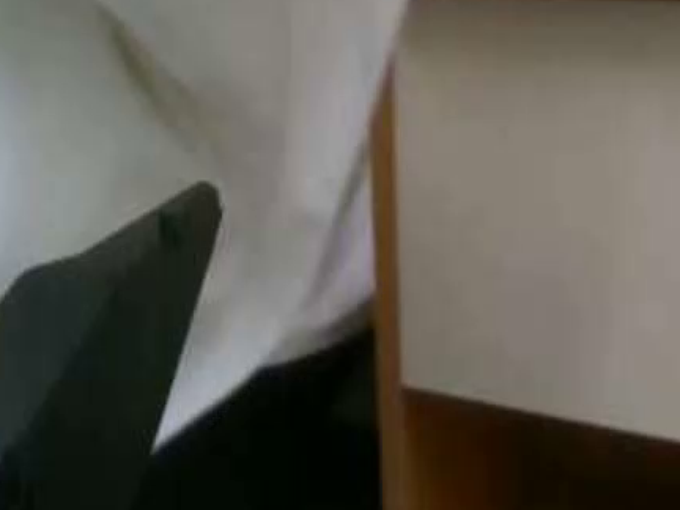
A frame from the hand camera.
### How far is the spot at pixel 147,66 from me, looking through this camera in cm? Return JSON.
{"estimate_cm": 21.1}

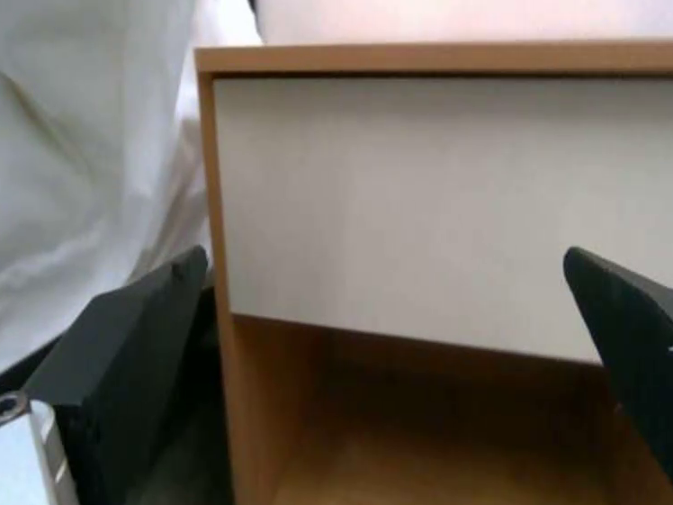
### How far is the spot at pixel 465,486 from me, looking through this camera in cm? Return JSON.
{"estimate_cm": 50.1}

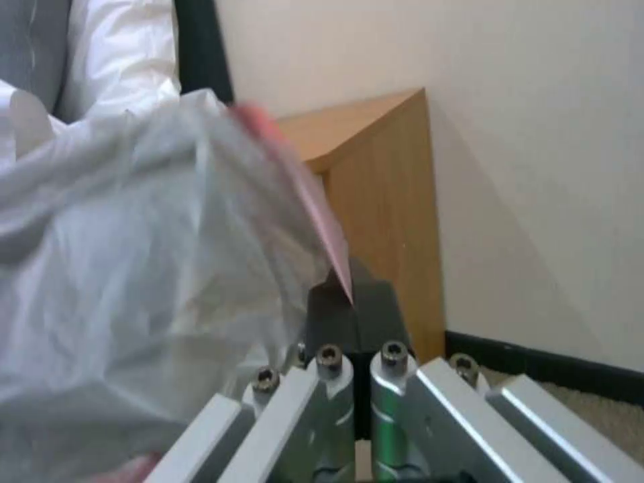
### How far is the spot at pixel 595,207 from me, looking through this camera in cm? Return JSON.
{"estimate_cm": 49.2}

